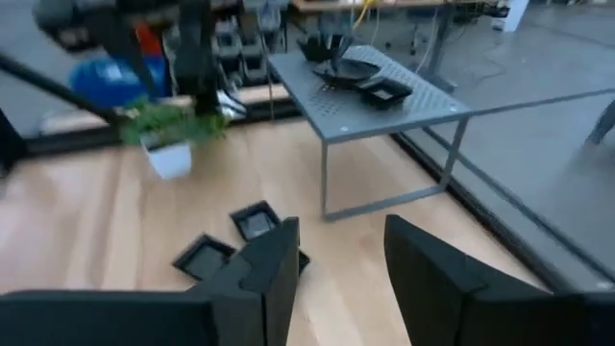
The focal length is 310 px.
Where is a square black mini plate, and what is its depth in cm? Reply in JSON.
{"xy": [206, 256], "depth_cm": 41.7}
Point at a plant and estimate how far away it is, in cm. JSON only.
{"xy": [165, 124], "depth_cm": 48.9}
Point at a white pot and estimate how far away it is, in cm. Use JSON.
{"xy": [169, 158], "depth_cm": 50.8}
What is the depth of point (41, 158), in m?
0.58
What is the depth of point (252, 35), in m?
2.17
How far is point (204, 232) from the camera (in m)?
0.45
